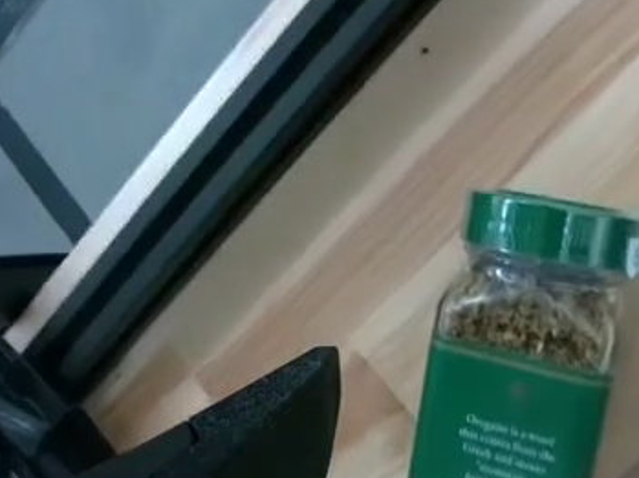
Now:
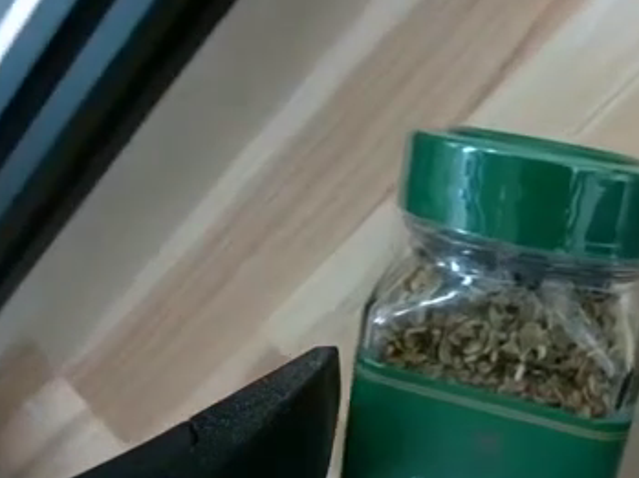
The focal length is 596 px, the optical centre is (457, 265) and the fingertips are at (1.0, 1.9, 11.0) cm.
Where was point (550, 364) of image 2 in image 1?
[560, 341]
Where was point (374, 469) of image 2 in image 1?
[441, 411]
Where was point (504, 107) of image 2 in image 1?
[530, 177]
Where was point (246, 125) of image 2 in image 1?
[349, 189]
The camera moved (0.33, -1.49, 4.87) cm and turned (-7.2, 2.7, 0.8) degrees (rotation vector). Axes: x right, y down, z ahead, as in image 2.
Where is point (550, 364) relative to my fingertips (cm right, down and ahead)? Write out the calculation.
Same point in image 1: (560, 341)
Lens distortion: small
Corrected for the turn = (560, 341) rotated by (7.2, -2.7, -0.8) degrees = (531, 264)
Shift in y = 264 - 364 = -100 px
Pixels from centre = 264 - 265 = -1 px
Depth = (focal length * move down - pixels from centre * move ahead) / shift = (596 * (-1.49) - (-1) * 4.87) / (-100) = (-888.04 - (-4.87)) / (-100) = -883.17 / (-100) = 8.8 cm
Right of the camera = (x - centre x) * depth / focal length = (550 - 457) * 8.8 / 596 = 1.4 cm
Down from the camera = (y - centre y) * depth / focal length = (364 - 265) * 8.8 / 596 = 1.5 cm
Offset = (right, down, depth) - fingertips = (1.4, 1.5, 8.8) - (1.0, 1.9, 11.0) = (0.4, -0.4, -2.2) cm
Between the fingers? maybe
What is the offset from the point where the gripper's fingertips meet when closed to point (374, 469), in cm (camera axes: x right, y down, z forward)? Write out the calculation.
Same point in image 1: (441, 411)
Lens distortion: small
Corrected for the turn = (441, 411) rotated by (7.2, -2.7, -0.8) degrees = (415, 334)
Shift in y = 334 - 469 = -135 px
Pixels from centre = 334 - 265 = 69 px
Depth = (focal length * move down - pixels from centre * move ahead) / shift = (596 * (-1.49) - 69 * 4.87) / (-135) = (-888.04 - 336.03) / (-135) = -1224.07 / (-135) = 9.1 cm
Right of the camera = (x - centre x) * depth / focal length = (374 - 457) * 9.1 / 596 = -1.3 cm
Down from the camera = (y - centre y) * depth / focal length = (469 - 265) * 9.1 / 596 = 3.1 cm
Offset = (right, down, depth) - fingertips = (-1.3, 3.1, 9.1) - (1.0, 1.9, 11.0) = (-2.3, 1.2, -1.9) cm
Between the fingers? maybe
